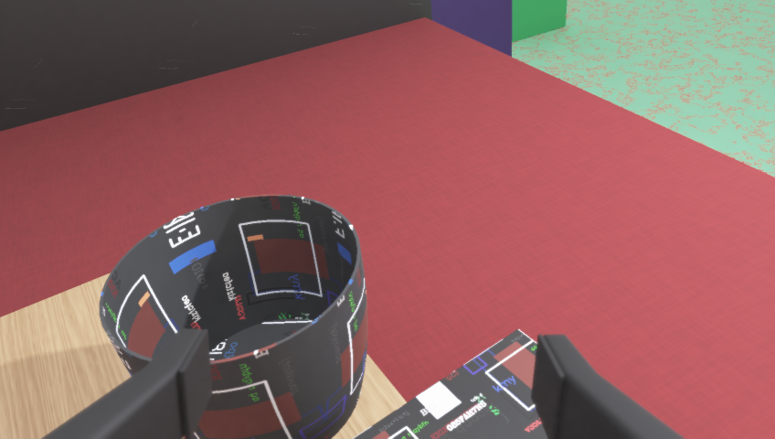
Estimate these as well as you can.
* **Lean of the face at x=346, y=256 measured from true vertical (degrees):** 3
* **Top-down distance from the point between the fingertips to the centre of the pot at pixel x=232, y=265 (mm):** 159
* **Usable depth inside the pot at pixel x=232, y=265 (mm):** 91
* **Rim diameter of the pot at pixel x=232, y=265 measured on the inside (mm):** 127
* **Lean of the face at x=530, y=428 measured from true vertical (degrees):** 90
